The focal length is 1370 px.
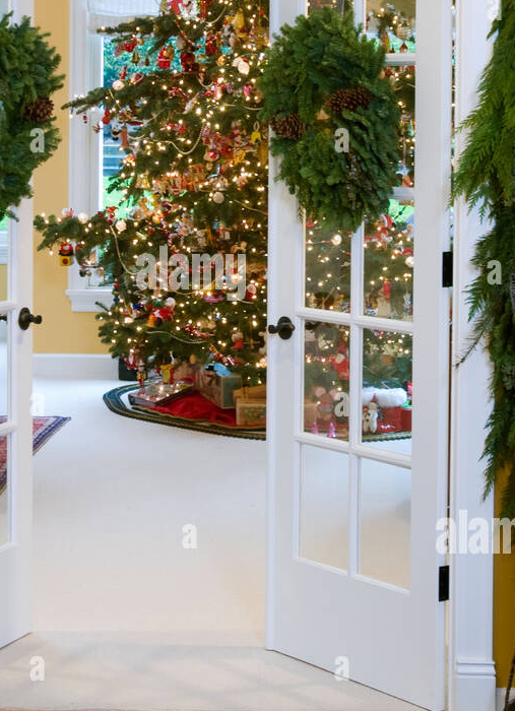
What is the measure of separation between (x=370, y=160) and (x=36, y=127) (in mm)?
986

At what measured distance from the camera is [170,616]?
4569 mm

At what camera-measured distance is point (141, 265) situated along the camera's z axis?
713 centimetres

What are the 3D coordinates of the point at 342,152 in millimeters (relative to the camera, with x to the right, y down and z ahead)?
(229, -545, 3690)

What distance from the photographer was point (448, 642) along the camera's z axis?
3.77 metres

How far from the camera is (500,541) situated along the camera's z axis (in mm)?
3654

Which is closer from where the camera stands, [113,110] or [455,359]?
[455,359]

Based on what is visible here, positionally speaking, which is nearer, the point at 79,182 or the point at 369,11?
the point at 369,11

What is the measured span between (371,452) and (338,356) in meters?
0.30

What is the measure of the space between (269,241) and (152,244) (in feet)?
10.3

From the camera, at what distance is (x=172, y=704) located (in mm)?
3798

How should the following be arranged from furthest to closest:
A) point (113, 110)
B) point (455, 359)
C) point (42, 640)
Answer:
point (113, 110) → point (42, 640) → point (455, 359)

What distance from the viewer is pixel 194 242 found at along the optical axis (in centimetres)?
698

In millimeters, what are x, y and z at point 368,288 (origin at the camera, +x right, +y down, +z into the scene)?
(304, -184, 3797)

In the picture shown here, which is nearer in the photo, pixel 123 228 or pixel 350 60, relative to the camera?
pixel 350 60

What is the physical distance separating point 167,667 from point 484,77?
75.9 inches

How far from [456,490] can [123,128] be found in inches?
153

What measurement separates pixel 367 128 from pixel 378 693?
157 centimetres

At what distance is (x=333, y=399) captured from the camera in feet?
12.9

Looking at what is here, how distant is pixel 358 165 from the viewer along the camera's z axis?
3.68 meters

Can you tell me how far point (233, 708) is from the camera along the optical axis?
3.77 metres

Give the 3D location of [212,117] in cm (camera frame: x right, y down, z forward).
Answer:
(-21, -113, 646)

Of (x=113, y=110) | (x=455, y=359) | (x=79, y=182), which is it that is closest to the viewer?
(x=455, y=359)
